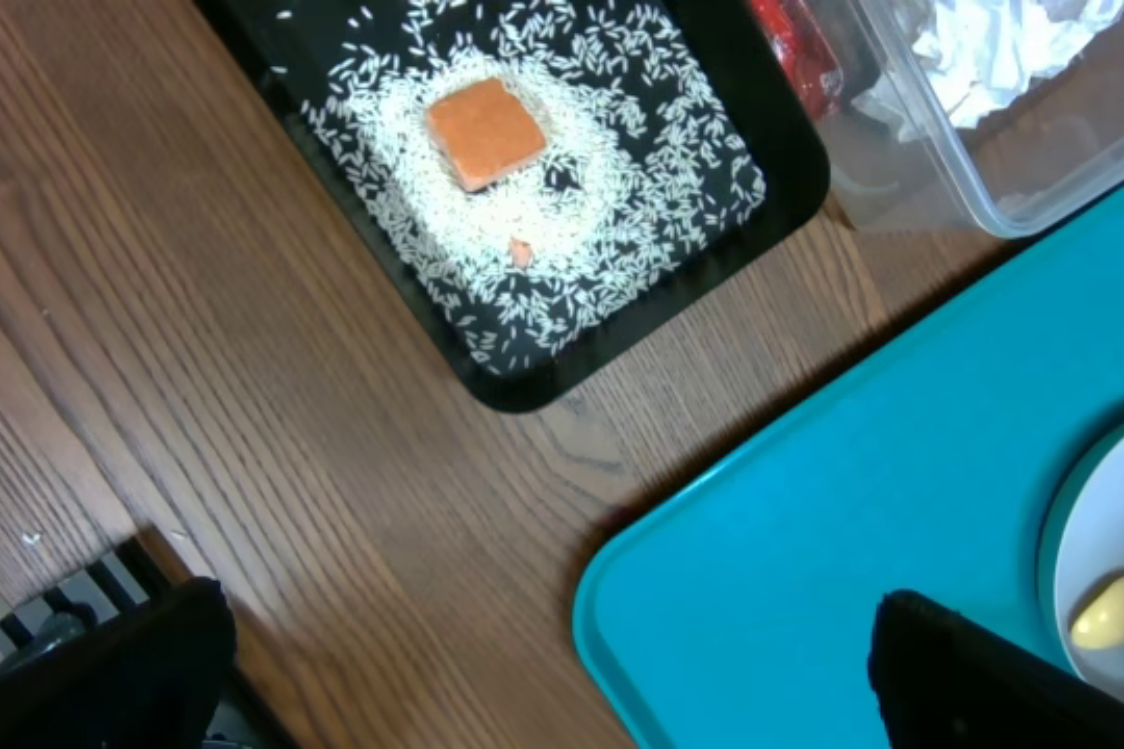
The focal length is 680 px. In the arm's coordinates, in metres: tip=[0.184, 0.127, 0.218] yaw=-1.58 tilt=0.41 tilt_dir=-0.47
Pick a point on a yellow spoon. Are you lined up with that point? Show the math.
Yellow spoon: at (1108, 625)
Spot straight below the gripper: (460, 403)
Error right in the picture ≈ 0.366 m
Error up in the picture ≈ -0.130 m
Picture right, in the arm's axes = (cos(yaw), sin(yaw)) = (cos(-1.58), sin(-1.58)) = (-0.009, -1.000)
Picture up, in the arm's axes = (-sin(yaw), cos(yaw)) = (1.000, -0.009)
Move = error right × picture right + error up × picture up = 0.366 × (-0.009, -1.000) + (-0.130) × (1.000, -0.009) = (-0.133, -0.365) m
New position = tip + move = (0.184, 0.127) + (-0.133, -0.365) = (0.051, -0.238) m
Distance to move = √((-0.133)² + (-0.365)²) = 0.388 m
Lined up (within 0.02 m)? 0.388 ≥ 0.02, so no
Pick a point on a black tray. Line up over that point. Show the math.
Black tray: at (271, 42)
Spot straight below the gripper: (460, 403)
Error right in the picture ≈ -0.080 m
Error up in the picture ≈ 0.155 m
Picture right, in the arm's axes = (cos(yaw), sin(yaw)) = (cos(-1.58), sin(-1.58)) = (-0.009, -1.000)
Picture up, in the arm's axes = (-sin(yaw), cos(yaw)) = (1.000, -0.009)
Move = error right × picture right + error up × picture up = -0.080 × (-0.009, -1.000) + 0.155 × (1.000, -0.009) = (0.156, 0.079) m
New position = tip + move = (0.184, 0.127) + (0.156, 0.079) = (0.340, 0.206) m
Distance to move = √(0.156² + 0.079²) = 0.175 m
Lined up to begin with (within 0.02 m)? 0.175 ≥ 0.02, so no
